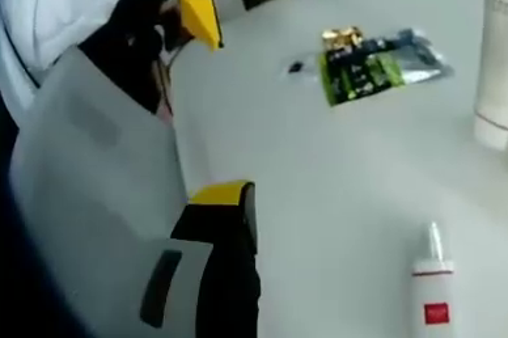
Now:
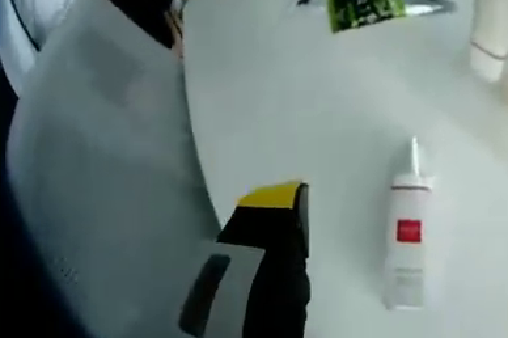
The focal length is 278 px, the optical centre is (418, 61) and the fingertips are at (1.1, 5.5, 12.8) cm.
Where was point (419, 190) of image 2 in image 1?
[443, 274]
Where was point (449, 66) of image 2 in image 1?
[454, 138]
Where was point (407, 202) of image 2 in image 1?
[432, 287]
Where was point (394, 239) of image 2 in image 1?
[423, 322]
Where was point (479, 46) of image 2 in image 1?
[484, 117]
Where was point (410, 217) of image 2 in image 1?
[436, 301]
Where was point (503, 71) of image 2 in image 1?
out of view
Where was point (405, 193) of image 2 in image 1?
[428, 278]
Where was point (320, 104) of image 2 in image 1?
[327, 186]
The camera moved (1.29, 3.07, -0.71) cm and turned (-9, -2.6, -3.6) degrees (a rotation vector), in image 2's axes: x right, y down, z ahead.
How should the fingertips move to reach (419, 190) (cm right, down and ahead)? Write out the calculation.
Same point in image 1: (443, 274)
Lens distortion: too large to triangulate
Depth by eye ≈ 16.2 cm
Right of the camera ≈ 0.0 cm
Down from the camera ≈ 8.1 cm
Offset = (right, down, depth) - fingertips = (0.0, 8.1, 16.2) - (1.1, 5.5, 12.8) = (-1.1, 2.6, 3.4) cm
Between the fingers? no
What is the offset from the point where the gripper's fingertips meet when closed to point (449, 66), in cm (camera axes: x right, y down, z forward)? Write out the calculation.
Same point in image 1: (454, 138)
Lens distortion: too large to triangulate
Depth by eye ≈ 28.0 cm
Right of the camera = (x - centre x) · depth / focal length = (449 - 418) · 28.0 / 278 = 3.1 cm
Down from the camera = (y - centre y) · depth / focal length = (66 - 61) · 28.0 / 278 = 0.5 cm
Offset = (right, down, depth) - fingertips = (3.1, 0.5, 28.0) - (1.1, 5.5, 12.8) = (2.0, -5.0, 15.2) cm
Between the fingers? no
